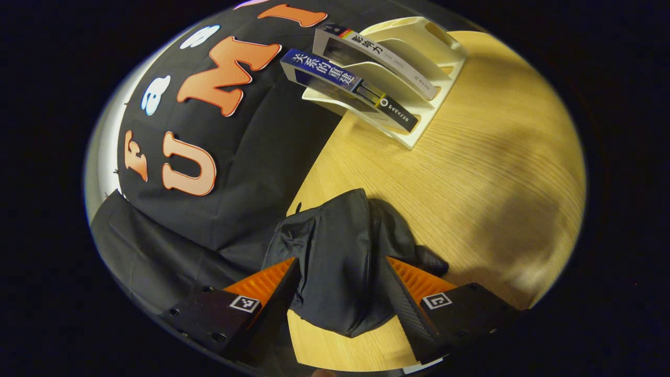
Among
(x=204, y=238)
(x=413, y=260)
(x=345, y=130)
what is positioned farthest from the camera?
(x=204, y=238)

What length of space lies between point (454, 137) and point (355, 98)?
6.54 inches

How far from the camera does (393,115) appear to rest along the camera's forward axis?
0.237 m

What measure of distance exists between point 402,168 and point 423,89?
0.168 meters

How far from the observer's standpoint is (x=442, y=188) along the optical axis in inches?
7.03

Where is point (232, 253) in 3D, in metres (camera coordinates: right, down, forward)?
(-0.638, 0.437, 0.850)

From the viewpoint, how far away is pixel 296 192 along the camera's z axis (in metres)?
0.801

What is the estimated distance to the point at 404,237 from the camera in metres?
0.174

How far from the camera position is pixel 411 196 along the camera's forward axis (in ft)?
0.715

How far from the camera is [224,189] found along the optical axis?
26.24 inches

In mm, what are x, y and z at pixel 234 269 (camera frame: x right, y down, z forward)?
(-592, 525, 772)

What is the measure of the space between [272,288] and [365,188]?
0.271 metres

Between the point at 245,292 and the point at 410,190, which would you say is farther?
the point at 410,190

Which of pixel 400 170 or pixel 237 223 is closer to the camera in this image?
pixel 400 170

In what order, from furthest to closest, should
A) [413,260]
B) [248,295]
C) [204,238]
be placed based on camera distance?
[204,238], [413,260], [248,295]

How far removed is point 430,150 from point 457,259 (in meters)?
0.173

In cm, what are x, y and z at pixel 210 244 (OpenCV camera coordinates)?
(-75.8, 36.7, 78.4)

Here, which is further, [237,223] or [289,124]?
[237,223]

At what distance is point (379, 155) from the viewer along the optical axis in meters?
0.322

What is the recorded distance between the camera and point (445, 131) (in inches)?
7.63

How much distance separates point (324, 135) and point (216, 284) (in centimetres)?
107.9

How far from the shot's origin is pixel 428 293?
0.072m

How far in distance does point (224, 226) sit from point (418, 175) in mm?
939
